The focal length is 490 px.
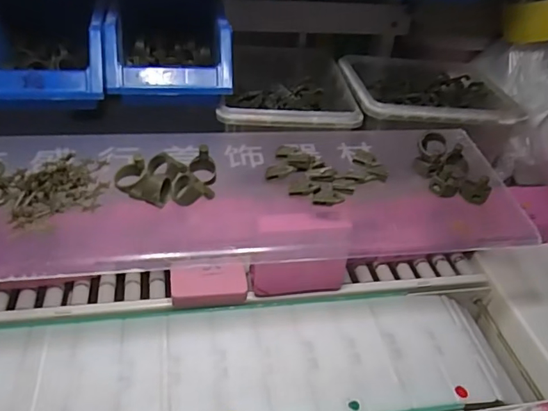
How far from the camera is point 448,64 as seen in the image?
71.8 centimetres

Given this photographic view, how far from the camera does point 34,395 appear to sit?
1.210 ft

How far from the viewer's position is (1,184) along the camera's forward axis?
1.334 feet

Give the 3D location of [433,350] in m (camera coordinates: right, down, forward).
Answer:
(0.143, 0.130, 0.438)

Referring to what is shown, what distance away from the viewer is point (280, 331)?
43.6 cm

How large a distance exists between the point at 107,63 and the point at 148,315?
9.59 inches

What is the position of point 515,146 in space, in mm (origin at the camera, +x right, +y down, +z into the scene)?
(290, -70, 589)

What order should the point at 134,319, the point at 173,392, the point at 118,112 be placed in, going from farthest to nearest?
the point at 118,112
the point at 134,319
the point at 173,392

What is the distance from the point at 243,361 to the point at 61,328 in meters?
0.159

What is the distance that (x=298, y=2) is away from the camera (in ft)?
2.114

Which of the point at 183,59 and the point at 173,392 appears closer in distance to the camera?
the point at 173,392

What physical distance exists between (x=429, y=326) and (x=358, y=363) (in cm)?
8.7

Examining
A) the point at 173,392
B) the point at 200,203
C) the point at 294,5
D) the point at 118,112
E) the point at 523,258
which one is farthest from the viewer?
the point at 118,112

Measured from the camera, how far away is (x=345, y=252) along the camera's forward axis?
46.2cm

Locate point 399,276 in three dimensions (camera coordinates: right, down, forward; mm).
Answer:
(135, 76, 525)

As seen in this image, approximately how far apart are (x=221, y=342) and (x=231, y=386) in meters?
0.042

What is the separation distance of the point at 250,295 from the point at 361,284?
0.116 metres

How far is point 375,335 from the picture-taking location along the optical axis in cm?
44.2

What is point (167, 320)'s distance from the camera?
1.435ft

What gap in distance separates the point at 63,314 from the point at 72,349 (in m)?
0.048

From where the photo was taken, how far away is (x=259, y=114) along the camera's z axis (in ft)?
1.728

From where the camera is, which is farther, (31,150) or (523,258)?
(523,258)

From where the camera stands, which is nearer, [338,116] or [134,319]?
[134,319]
